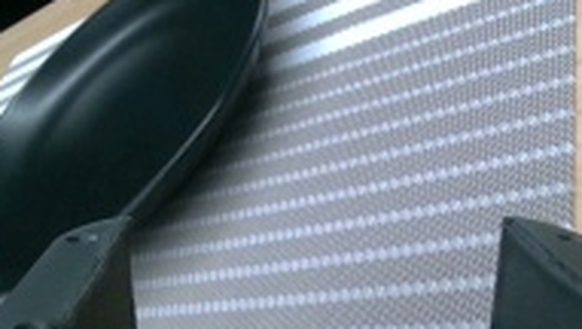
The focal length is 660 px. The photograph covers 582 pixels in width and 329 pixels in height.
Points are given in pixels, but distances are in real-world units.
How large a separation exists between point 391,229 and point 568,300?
0.375 feet

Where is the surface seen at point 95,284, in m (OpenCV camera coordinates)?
(-0.025, 0.015, 0.082)

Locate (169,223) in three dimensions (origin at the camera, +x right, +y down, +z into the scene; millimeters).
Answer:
(-50, 25, 270)

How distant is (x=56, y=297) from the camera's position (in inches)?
3.03

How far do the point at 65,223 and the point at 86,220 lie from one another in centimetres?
1.9

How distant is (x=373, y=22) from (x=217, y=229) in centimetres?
10.3

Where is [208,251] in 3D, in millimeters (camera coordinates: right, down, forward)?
(-31, 32, 243)

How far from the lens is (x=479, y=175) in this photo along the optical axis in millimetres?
191

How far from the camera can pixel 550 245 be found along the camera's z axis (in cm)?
9.3

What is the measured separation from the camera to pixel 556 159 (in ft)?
0.588

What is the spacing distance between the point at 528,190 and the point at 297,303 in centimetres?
7.4

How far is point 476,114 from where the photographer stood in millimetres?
206

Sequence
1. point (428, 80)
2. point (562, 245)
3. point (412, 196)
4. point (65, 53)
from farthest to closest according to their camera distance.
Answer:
point (65, 53), point (428, 80), point (412, 196), point (562, 245)

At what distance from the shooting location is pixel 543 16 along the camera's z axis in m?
0.215

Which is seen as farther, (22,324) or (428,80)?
(428,80)

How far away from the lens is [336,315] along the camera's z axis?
18.9 cm

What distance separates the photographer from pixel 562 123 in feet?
0.607

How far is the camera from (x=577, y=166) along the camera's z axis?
0.571ft

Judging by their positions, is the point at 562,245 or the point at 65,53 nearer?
the point at 562,245

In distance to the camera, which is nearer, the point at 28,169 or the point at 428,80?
the point at 428,80

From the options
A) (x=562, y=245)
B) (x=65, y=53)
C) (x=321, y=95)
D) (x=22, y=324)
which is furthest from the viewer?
(x=65, y=53)

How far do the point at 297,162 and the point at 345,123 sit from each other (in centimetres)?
2.3

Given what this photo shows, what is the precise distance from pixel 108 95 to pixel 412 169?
0.218 meters
